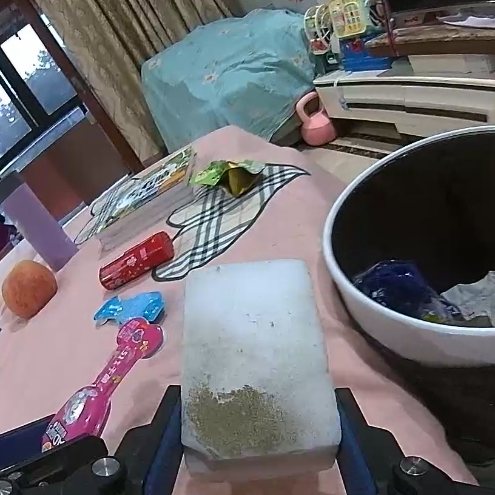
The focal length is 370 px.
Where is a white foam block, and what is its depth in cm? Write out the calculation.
Pixel: (256, 387)
Edge pixels: (182, 376), (327, 364)
Apparent span = √((327 − 182)² + (376 − 364)²) = 145 px
Physical span ≈ 4.4 cm
Depth = focal length × physical span / apparent span = 370 × 4.4 / 145 = 11.2 cm
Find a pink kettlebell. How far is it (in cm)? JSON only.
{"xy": [316, 127], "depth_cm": 161.6}
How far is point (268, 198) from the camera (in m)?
0.35
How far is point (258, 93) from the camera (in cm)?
150.3
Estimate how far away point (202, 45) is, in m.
1.73
